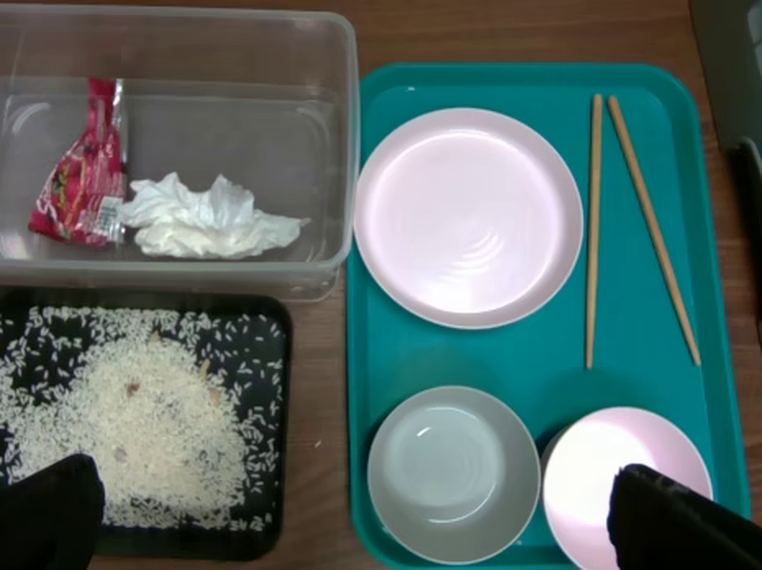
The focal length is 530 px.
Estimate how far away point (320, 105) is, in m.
0.460
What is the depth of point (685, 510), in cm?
7.5
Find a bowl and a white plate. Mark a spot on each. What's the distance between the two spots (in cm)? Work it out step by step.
Bowl: pixel (453, 459), depth ≈ 41.4 cm
White plate: pixel (467, 215), depth ≈ 44.7 cm
Difference in the image plane ≈ 19.6 cm
Depth difference = 44.7 − 41.4 = 3.3 cm
Total distance = √(difference in the image plane² + depth difference²) = √(19.6² + 3.3²) = 19.9 cm
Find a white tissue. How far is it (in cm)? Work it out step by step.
Location: (210, 223)
Edges: (118, 213), (307, 220)
Apparent size = √((307 − 118)² + (220 − 213)²) = 189 px
Physical size ≈ 14.0 cm
Depth = focal length × physical size ÷ apparent size = 530 × 14.0 ÷ 189 = 39.3 cm
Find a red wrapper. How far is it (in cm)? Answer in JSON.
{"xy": [82, 195], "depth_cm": 41.7}
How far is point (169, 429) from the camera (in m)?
0.415
